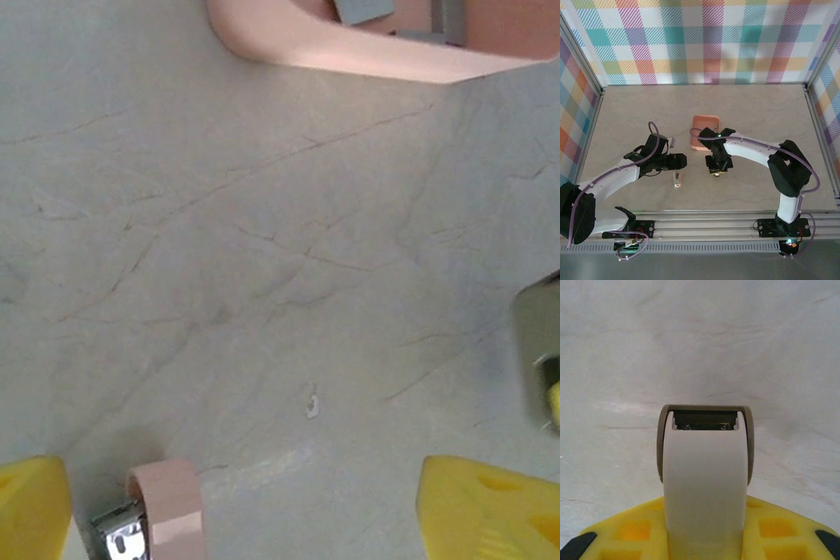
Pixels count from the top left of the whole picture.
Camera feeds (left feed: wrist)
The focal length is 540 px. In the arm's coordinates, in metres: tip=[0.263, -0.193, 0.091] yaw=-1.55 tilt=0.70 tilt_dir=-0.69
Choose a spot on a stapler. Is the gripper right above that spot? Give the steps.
Stapler: at (169, 533)
Spot straight below the gripper: (120, 414)
Offset right in the picture ≈ 0.006 m
Offset up in the picture ≈ -0.027 m
Picture right, in the arm's axes = (cos(yaw), sin(yaw)) = (cos(-1.55), sin(-1.55)) = (0.021, -1.000)
Picture up, in the arm's axes = (-sin(yaw), cos(yaw)) = (1.000, 0.021)
Move = offset right × picture right + offset up × picture up = 0.006 × (0.021, -1.000) + (-0.027) × (1.000, 0.021) = (-0.027, -0.007) m
New position = tip + move = (0.263, -0.193) + (-0.027, -0.007) = (0.236, -0.200) m
Distance to move = √((-0.027)² + (-0.007)²) = 0.028 m
Lined up (within 0.02 m)? 0.028 ≥ 0.02, so no
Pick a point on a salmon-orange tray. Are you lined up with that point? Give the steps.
Salmon-orange tray: at (261, 21)
Spot straight below the gripper: (120, 414)
Offset right in the picture ≈ 0.029 m
Offset up in the picture ≈ 0.110 m
Picture right, in the arm's axes = (cos(yaw), sin(yaw)) = (cos(-1.55), sin(-1.55)) = (0.021, -1.000)
Picture up, in the arm's axes = (-sin(yaw), cos(yaw)) = (1.000, 0.021)
Move = offset right × picture right + offset up × picture up = 0.029 × (0.021, -1.000) + 0.110 × (1.000, 0.021) = (0.111, -0.027) m
New position = tip + move = (0.263, -0.193) + (0.111, -0.027) = (0.374, -0.220) m
Distance to move = √(0.111² + (-0.027)²) = 0.114 m
Lined up (within 0.02 m)? 0.114 ≥ 0.02, so no
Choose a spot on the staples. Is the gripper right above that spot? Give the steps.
Staples: at (362, 3)
Spot straight below the gripper: (120, 414)
Offset right in the picture ≈ 0.082 m
Offset up in the picture ≈ 0.139 m
Picture right, in the arm's axes = (cos(yaw), sin(yaw)) = (cos(-1.55), sin(-1.55)) = (0.021, -1.000)
Picture up, in the arm's axes = (-sin(yaw), cos(yaw)) = (1.000, 0.021)
Move = offset right × picture right + offset up × picture up = 0.082 × (0.021, -1.000) + 0.139 × (1.000, 0.021) = (0.141, -0.079) m
New position = tip + move = (0.263, -0.193) + (0.141, -0.079) = (0.404, -0.272) m
Distance to move = √(0.141² + (-0.079)²) = 0.162 m
Lined up (within 0.02 m)? 0.162 ≥ 0.02, so no
